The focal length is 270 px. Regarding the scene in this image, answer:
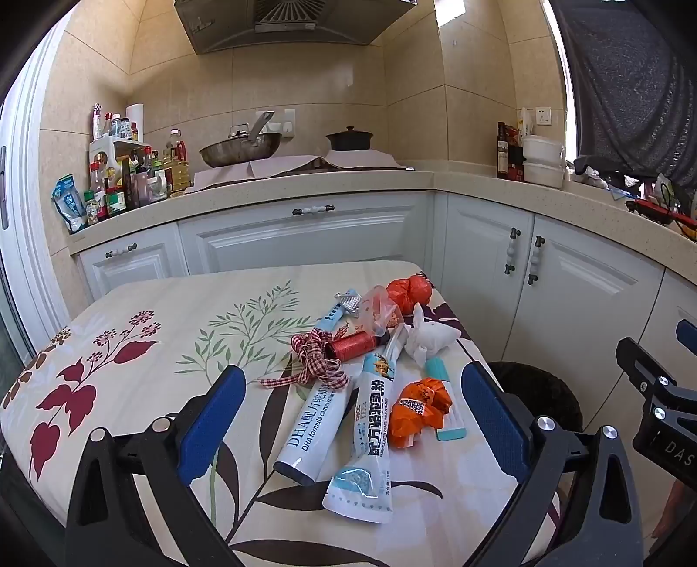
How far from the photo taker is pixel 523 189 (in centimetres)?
47.5

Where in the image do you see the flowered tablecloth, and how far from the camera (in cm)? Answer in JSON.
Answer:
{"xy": [153, 349], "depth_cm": 28.5}

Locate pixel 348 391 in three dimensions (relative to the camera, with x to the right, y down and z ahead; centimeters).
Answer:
(-0.3, 8.3, 21.5)

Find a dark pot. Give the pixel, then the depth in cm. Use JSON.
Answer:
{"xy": [349, 140], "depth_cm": 90.3}

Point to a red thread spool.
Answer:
(353, 345)

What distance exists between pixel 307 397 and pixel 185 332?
0.221 m

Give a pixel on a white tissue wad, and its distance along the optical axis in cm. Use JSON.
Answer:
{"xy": [429, 336], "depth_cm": 25.5}

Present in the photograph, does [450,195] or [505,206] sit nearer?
[505,206]

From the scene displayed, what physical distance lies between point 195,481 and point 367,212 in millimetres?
764

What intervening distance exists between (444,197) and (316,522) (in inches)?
34.08

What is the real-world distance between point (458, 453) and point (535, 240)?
0.537m

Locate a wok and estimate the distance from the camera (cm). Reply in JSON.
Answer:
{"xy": [240, 151], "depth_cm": 73.7}

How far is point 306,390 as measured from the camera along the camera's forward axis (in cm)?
23.9

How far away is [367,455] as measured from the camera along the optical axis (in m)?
0.150

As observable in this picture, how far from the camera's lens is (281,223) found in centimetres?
70.7

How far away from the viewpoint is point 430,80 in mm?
781

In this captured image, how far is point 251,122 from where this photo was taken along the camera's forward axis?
92.4 centimetres

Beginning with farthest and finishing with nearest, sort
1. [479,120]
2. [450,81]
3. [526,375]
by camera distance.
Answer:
1. [479,120]
2. [450,81]
3. [526,375]

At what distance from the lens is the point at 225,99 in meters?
0.881

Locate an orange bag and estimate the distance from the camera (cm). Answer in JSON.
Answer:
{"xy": [410, 290], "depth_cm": 33.9}

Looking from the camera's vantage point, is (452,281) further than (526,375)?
Yes

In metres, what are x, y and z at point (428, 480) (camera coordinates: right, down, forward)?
(0.053, 0.131, 0.148)

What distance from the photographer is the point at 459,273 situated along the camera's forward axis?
0.806 meters
